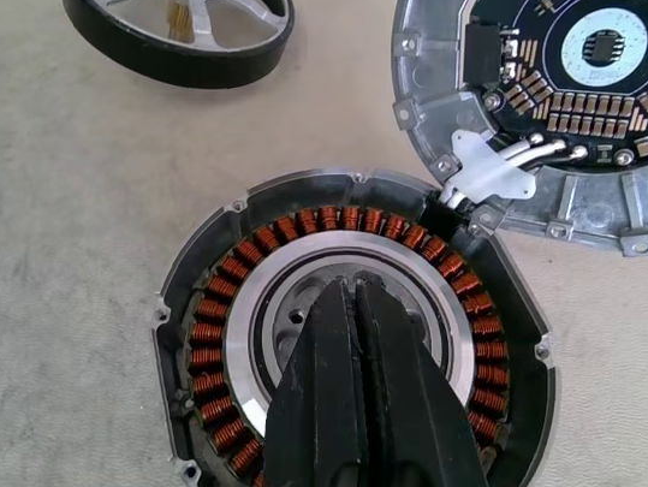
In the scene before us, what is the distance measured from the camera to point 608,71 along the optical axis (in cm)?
10.2

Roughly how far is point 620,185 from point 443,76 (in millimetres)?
47

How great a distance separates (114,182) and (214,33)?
7.8 cm

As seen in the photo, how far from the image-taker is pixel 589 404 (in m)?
0.13

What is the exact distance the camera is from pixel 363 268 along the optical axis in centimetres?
11.9

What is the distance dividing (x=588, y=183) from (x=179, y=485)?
117mm

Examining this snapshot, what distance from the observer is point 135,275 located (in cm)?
13.5

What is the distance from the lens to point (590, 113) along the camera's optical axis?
0.353 feet

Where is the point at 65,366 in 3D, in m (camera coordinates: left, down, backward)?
(0.067, 0.032, -0.120)

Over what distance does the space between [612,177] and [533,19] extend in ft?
0.13

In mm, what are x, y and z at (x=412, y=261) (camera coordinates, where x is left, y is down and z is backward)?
(-22, 4, -121)

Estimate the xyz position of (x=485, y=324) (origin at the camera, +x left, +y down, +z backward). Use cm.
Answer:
(-3.9, 1.9, -11.7)

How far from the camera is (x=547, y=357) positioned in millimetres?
108

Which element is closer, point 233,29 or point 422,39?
point 422,39

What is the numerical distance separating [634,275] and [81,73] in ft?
0.68

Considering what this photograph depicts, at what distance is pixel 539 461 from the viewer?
9.9cm

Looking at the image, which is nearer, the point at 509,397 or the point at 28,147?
the point at 509,397

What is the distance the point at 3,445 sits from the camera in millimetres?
109

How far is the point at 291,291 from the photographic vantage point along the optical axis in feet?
0.38

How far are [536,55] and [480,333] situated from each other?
0.214 ft
